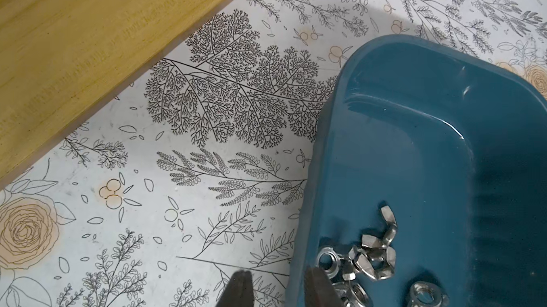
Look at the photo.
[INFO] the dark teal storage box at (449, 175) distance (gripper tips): 194 mm.
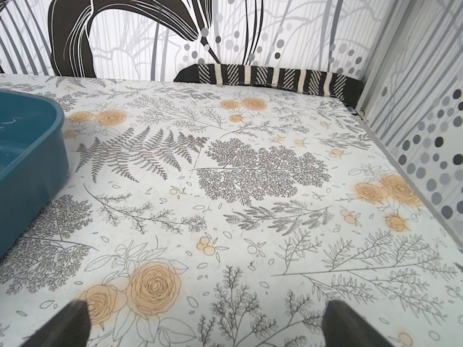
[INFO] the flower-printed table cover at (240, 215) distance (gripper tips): 159 mm.
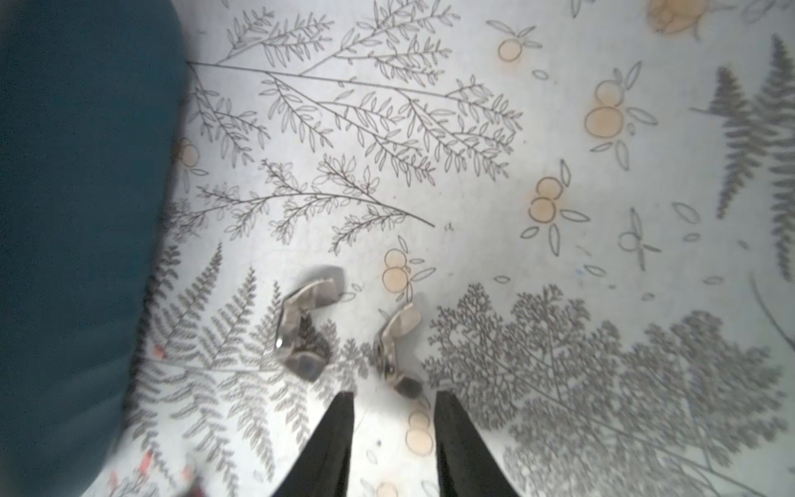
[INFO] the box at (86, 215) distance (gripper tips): 114 mm.
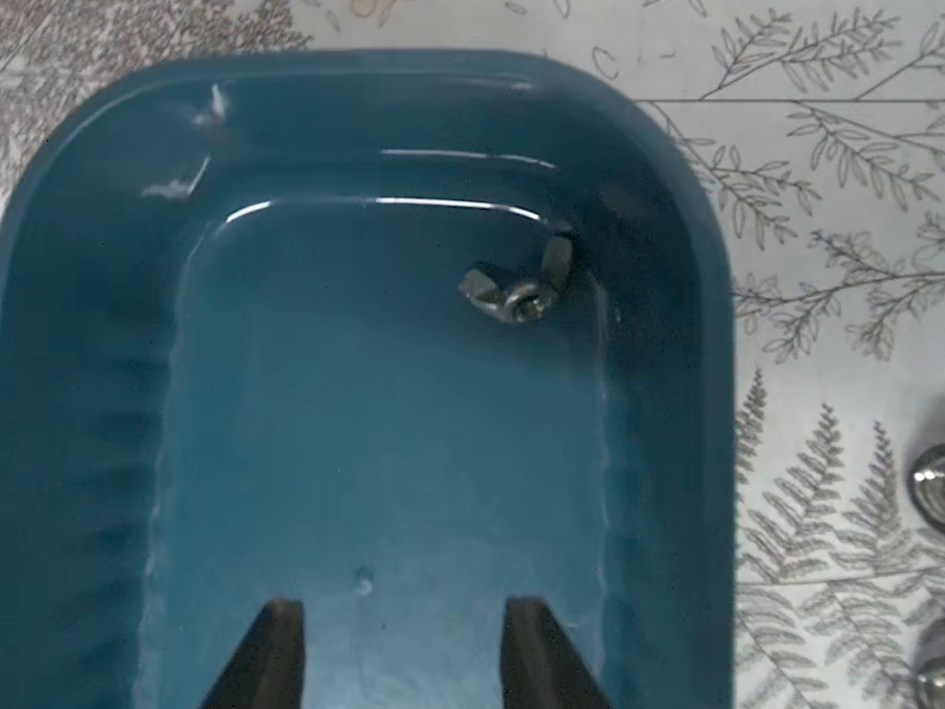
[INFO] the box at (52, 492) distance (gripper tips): 117 mm.
